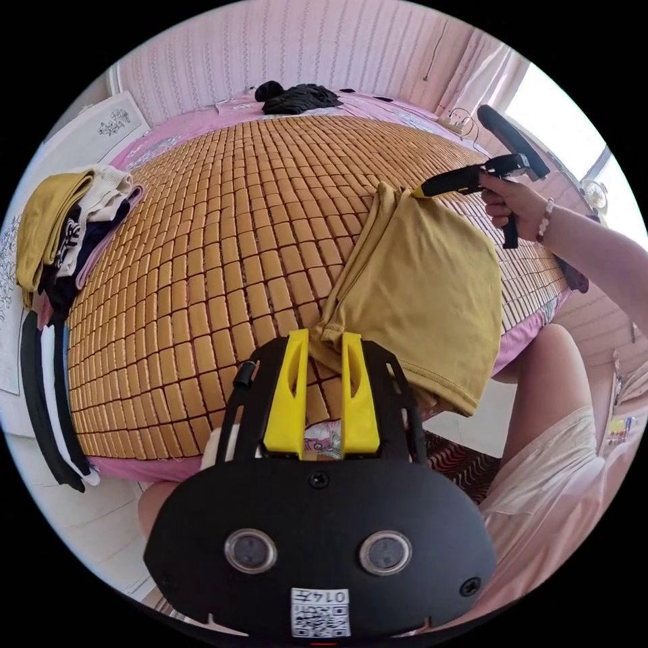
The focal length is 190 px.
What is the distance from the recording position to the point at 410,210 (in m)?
0.226

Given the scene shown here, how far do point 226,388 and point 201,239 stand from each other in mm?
179

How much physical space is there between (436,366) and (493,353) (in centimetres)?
10.4

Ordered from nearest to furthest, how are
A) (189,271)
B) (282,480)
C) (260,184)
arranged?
1. (282,480)
2. (189,271)
3. (260,184)

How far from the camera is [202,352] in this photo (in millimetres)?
160

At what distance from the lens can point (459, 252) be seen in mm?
219

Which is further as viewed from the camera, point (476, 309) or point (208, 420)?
point (476, 309)

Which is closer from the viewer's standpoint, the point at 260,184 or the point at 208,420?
the point at 208,420

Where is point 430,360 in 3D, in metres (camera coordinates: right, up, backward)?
(0.108, -0.031, -0.178)

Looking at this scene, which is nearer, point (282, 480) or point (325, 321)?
point (282, 480)

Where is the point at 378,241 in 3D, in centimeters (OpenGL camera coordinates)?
(6.2, 10.8, -20.9)

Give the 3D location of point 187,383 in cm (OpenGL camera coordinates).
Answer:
(-13.2, -4.9, -14.9)

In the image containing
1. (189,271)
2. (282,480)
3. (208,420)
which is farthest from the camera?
(189,271)

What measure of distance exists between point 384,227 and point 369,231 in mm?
25

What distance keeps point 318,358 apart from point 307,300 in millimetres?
57

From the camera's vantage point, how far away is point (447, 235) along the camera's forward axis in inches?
8.85

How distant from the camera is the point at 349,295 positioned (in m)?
0.185

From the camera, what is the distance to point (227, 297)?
176 mm

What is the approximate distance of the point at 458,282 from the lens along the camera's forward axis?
205 mm

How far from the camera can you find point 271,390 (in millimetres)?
79

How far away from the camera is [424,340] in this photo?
183 millimetres

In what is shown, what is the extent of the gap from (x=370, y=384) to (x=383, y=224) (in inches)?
8.56

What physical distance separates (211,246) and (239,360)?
140 mm
